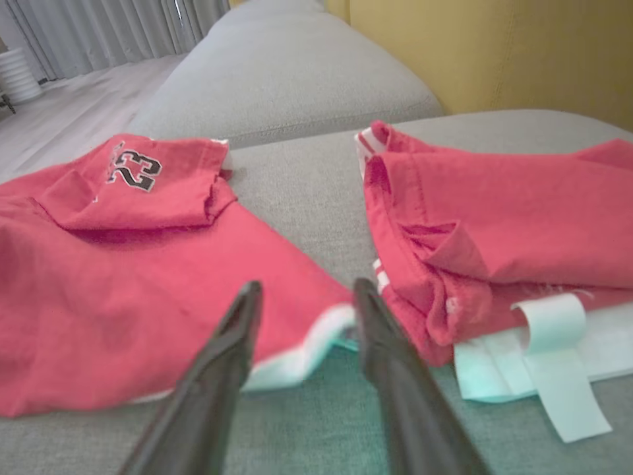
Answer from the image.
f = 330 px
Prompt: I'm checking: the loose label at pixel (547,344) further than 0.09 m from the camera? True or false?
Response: True.

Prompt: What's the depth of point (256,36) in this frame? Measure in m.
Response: About 0.948 m.

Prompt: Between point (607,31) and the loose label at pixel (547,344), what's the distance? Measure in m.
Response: About 0.497 m.

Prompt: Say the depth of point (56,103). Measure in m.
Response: About 2.350 m.

